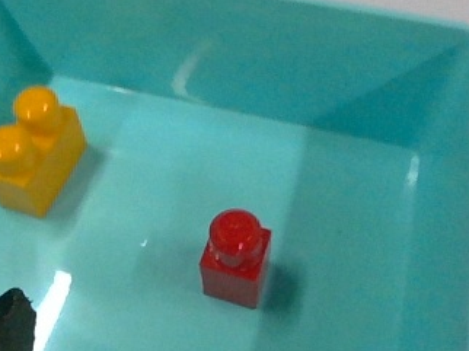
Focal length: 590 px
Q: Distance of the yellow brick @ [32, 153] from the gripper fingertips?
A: Approximately 25.7 centimetres.
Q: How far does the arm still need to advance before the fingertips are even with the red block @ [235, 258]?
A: Approximately 14.8 centimetres.
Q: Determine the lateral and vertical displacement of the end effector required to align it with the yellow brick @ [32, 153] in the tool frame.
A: Left: 11.6 centimetres, down: 9.1 centimetres.
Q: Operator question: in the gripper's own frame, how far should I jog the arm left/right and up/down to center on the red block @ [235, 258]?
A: Left: 0.2 centimetres, down: 11.4 centimetres.
